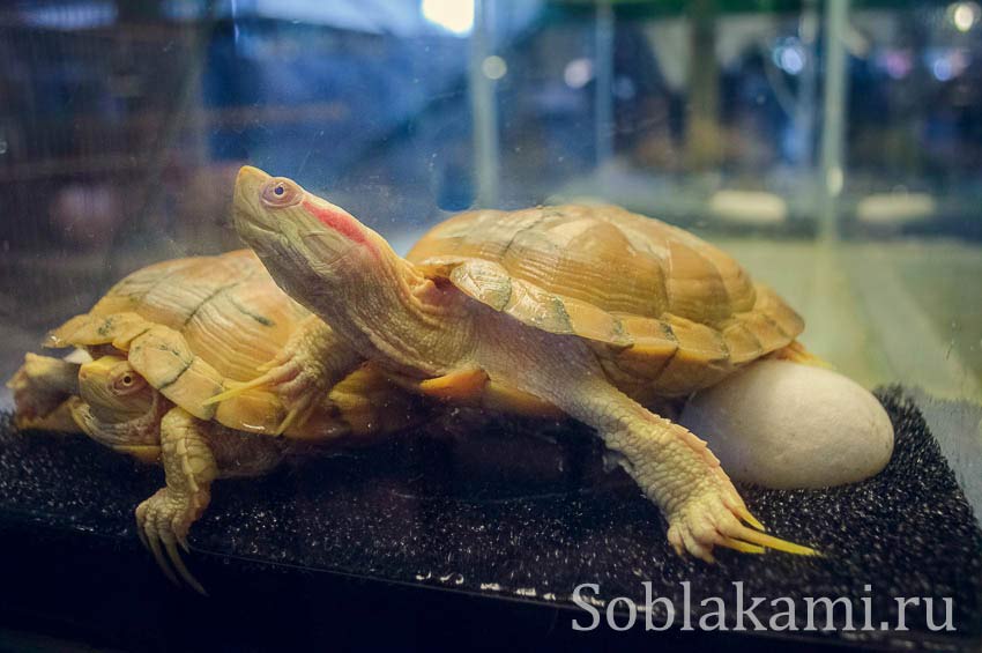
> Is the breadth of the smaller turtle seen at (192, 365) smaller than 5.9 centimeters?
Nope
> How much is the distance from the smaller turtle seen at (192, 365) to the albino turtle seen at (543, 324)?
The distance is about 13.6 centimeters.
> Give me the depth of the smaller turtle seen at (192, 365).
37.7 centimeters, roughly.
